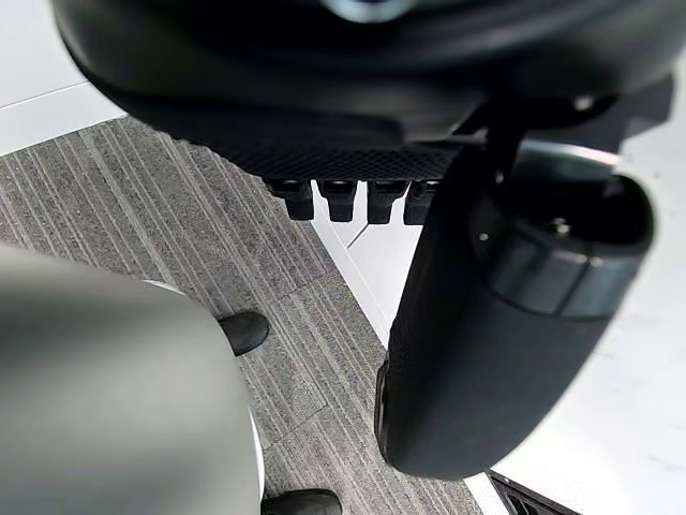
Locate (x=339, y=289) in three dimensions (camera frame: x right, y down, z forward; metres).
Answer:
(-0.040, 0.028, 0.631)

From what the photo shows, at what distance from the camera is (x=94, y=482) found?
0.295ft

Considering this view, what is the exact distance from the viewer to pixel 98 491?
0.090 m

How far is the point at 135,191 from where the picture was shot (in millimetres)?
562

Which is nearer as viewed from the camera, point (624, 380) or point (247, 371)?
point (624, 380)

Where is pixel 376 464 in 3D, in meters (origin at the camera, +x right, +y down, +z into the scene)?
(0.032, 0.346, 0.588)

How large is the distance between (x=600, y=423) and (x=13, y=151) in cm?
87.6

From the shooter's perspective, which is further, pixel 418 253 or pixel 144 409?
pixel 144 409

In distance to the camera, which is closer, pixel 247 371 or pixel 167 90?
pixel 167 90

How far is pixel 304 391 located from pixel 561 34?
604 millimetres

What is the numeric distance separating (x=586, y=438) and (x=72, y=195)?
2.565ft

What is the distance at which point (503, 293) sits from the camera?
1.54 inches

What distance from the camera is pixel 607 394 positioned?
240mm

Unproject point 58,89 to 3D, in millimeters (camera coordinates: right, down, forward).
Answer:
(-452, -278, 468)

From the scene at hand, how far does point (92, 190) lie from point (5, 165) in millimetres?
143

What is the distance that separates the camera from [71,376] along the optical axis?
0.100 m

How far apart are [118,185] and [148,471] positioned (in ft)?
2.012

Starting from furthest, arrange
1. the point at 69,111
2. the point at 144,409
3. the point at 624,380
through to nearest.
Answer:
1. the point at 69,111
2. the point at 624,380
3. the point at 144,409

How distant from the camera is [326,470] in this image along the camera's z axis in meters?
0.563

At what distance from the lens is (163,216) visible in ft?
1.862

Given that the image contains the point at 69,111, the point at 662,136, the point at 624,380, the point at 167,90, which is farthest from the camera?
the point at 69,111

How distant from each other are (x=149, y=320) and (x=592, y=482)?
0.397m

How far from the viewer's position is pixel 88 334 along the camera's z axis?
113 millimetres
